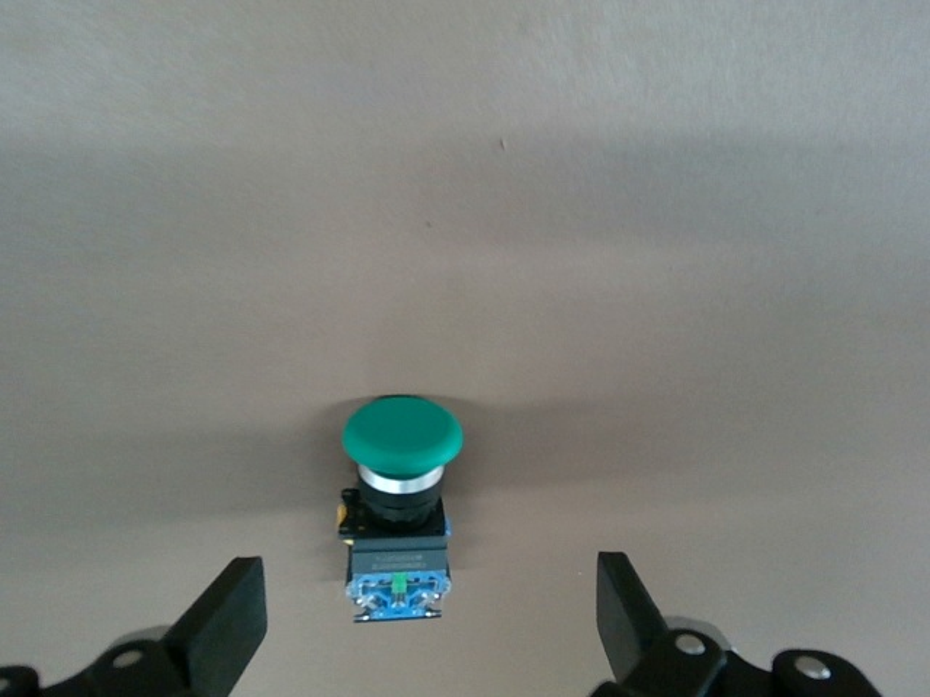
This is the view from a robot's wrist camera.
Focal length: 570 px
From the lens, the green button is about 7 in away.
